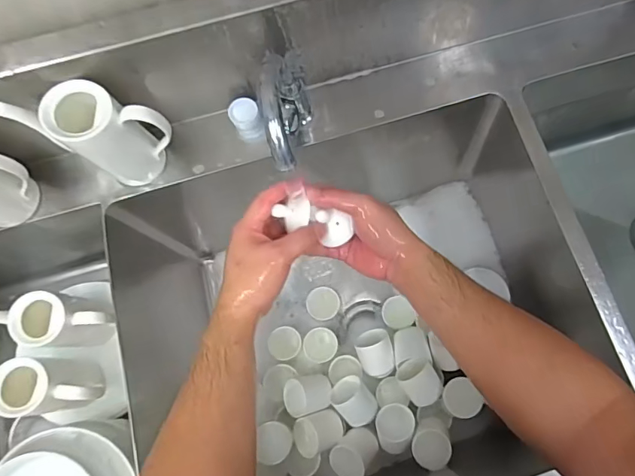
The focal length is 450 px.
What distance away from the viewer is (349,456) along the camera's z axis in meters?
0.751

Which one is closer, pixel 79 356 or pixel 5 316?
pixel 5 316

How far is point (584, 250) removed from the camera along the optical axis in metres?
0.560

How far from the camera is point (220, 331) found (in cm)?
43.5

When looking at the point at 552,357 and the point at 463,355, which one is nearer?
the point at 552,357

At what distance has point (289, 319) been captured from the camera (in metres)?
0.955

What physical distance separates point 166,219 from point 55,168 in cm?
32.6

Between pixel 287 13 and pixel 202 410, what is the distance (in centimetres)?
42.8

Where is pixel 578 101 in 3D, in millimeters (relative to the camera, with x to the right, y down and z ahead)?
(677, -352, 1093)

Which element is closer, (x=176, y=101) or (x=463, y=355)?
(x=463, y=355)

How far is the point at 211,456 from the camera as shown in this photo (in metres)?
0.366

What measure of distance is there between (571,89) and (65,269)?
4.002 ft

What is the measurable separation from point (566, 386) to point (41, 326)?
697 mm

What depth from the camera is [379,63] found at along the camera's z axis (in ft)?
2.234

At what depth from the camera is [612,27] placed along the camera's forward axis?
691 millimetres

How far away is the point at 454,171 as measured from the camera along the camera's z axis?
0.886 metres

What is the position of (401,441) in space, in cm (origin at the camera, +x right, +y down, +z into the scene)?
(14.8, 35.2, 76.9)

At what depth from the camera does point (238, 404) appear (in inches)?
15.99

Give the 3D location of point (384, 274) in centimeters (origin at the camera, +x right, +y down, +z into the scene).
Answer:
(7.4, 4.0, 48.2)

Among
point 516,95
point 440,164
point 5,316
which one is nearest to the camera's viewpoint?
point 516,95

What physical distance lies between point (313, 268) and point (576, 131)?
793 mm

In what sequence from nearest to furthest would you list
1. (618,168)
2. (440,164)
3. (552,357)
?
(552,357) < (440,164) < (618,168)

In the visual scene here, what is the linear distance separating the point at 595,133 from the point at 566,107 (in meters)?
0.101
